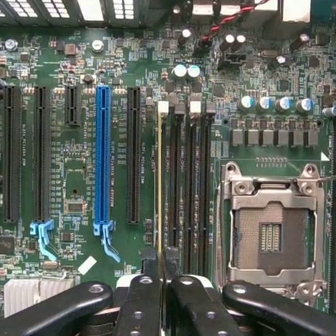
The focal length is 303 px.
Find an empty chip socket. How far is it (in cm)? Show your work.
Position in the image: (272, 225)
Edges: (230, 233), (324, 233)
Size in pixels = 324 − 230 = 94 px
Real size ≈ 6.7 cm
Depth = focal length × real size / size in pixels = 303 × 6.7 / 94 = 21.6 cm
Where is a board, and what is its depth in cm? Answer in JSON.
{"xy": [75, 176], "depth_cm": 20.6}
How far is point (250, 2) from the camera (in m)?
0.185
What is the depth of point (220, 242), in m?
0.206
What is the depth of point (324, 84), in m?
0.209
